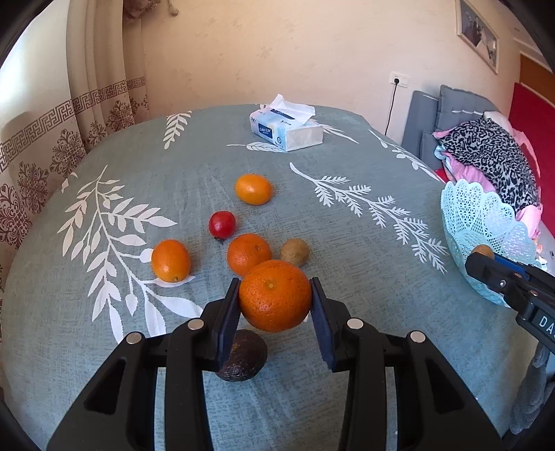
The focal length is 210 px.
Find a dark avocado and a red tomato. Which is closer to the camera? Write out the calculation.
Dark avocado: at (242, 357), depth: about 11.4 cm
Red tomato: at (222, 224), depth: about 20.6 cm
Comparison: 11.4 < 20.6
Closer: dark avocado
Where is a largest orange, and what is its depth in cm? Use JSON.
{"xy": [275, 295], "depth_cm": 9.5}
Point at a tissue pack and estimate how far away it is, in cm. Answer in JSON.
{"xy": [285, 130], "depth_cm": 32.8}
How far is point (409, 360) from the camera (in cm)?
5.3
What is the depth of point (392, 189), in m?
0.302
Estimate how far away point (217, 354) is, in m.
0.065
